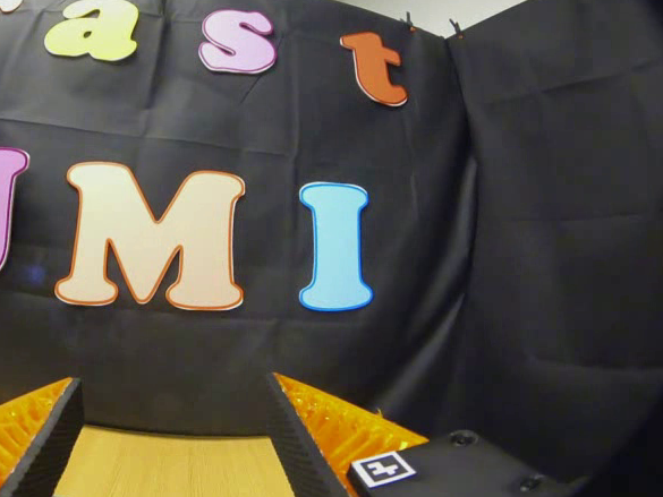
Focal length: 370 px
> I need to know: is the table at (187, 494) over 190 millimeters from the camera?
yes
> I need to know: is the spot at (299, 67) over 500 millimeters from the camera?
yes
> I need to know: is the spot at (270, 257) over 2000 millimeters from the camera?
no
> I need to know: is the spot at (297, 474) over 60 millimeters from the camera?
yes
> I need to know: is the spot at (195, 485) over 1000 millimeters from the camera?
no
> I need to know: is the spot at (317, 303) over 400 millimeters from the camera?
yes
